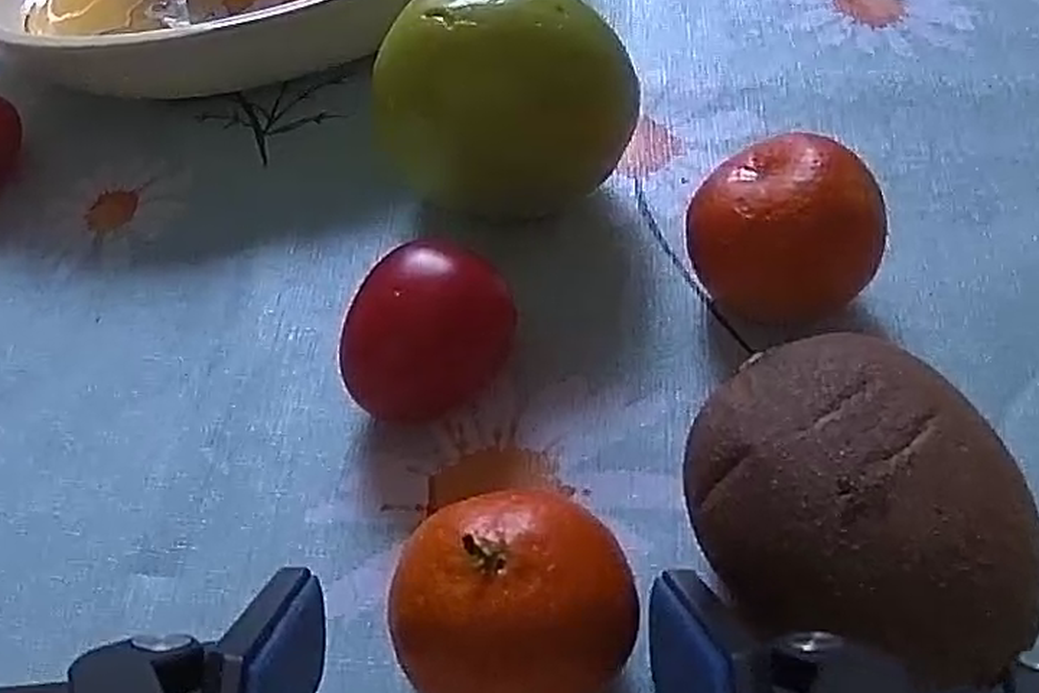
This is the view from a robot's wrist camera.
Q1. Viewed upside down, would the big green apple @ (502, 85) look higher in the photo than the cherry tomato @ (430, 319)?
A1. No.

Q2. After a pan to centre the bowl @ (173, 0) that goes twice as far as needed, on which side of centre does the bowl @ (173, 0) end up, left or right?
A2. Right.

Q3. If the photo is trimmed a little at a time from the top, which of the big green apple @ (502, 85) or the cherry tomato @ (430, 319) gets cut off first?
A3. The big green apple.

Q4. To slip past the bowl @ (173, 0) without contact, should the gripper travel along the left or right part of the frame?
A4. Right.

